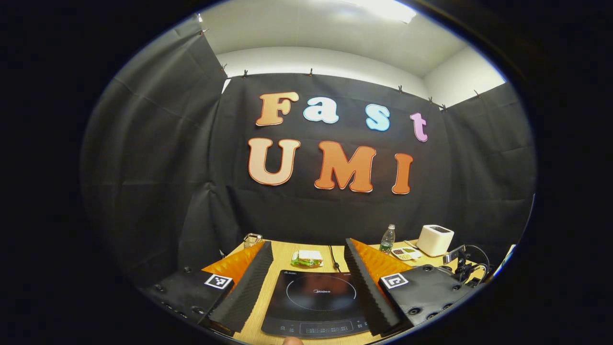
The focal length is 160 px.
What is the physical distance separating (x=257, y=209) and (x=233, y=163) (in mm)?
347

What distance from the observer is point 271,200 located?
0.837 m

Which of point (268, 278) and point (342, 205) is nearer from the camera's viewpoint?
point (268, 278)

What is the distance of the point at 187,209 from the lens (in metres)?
0.609

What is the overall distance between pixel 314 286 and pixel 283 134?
2.750ft

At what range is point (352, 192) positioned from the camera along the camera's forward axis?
31.51 inches

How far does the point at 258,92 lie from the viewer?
2.876 feet

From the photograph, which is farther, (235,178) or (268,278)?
(235,178)

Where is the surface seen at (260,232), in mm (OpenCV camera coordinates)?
(-271, 393, 830)

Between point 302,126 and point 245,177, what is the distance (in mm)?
472

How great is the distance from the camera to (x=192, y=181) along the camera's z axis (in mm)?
679

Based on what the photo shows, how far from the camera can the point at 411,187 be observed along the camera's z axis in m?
0.795

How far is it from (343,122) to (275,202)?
657 mm

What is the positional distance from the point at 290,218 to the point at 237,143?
23.55 inches

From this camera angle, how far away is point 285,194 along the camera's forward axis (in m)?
0.833

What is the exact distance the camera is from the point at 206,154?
0.797m

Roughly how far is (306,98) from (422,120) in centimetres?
86.2

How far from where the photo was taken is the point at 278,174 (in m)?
0.843

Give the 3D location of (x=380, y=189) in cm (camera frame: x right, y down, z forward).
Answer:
(42.5, 9.8, 79.3)

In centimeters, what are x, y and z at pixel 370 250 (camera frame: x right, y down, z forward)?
(5.8, 7.8, 11.4)
